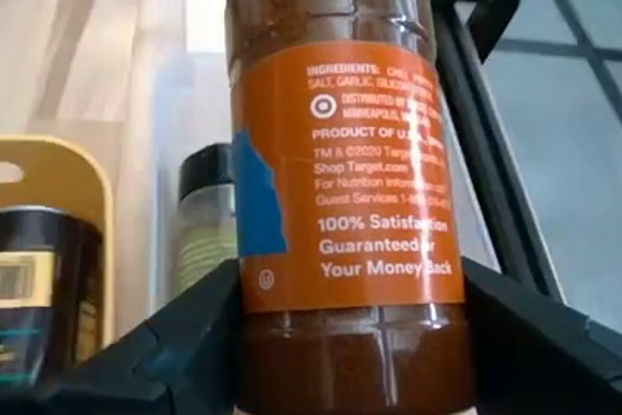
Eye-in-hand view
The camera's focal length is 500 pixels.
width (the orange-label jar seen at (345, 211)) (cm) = 4
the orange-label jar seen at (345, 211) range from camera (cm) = 8
